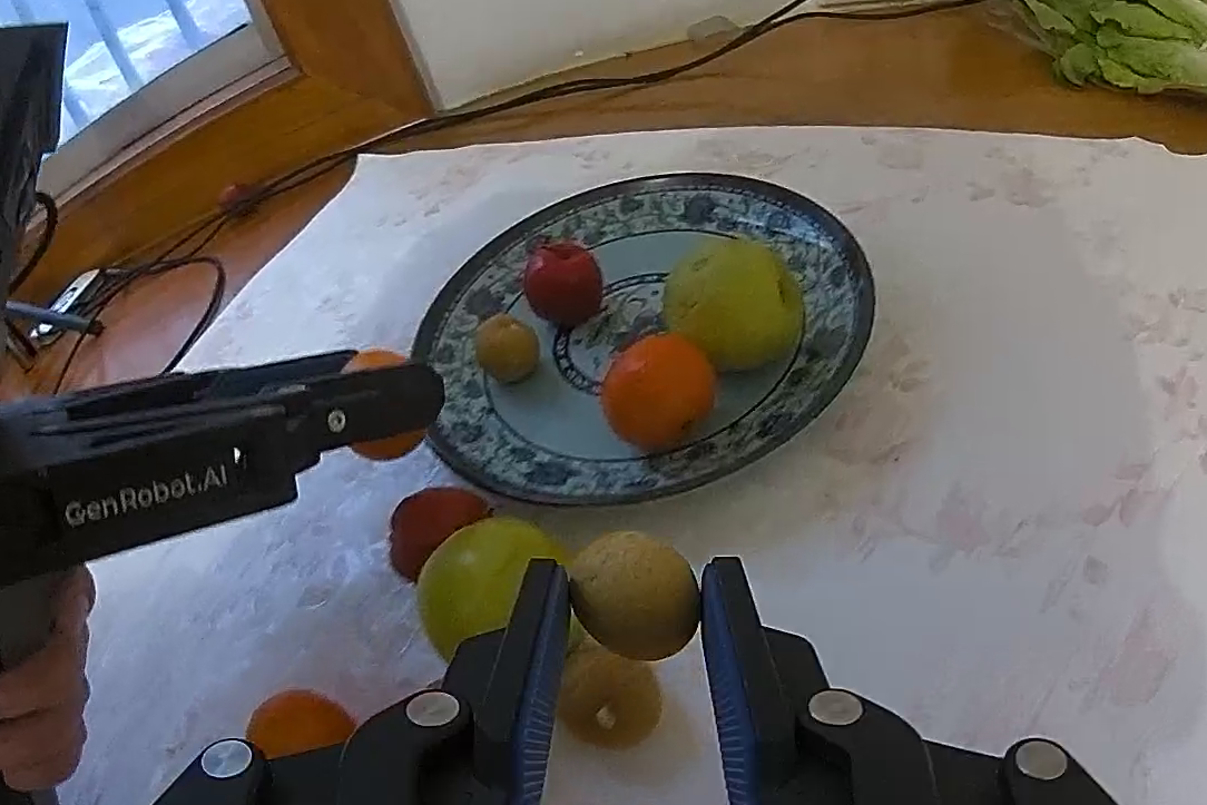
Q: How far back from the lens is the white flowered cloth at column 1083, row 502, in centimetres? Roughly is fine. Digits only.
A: 17
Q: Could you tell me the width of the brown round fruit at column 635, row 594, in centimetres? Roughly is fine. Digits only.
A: 2
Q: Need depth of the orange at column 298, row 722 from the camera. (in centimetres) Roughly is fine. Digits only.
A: 16
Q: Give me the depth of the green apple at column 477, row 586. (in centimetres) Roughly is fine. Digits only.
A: 16
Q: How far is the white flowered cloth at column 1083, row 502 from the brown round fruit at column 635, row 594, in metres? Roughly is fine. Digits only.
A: 0.15
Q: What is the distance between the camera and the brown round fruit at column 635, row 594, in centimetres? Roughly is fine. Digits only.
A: 11
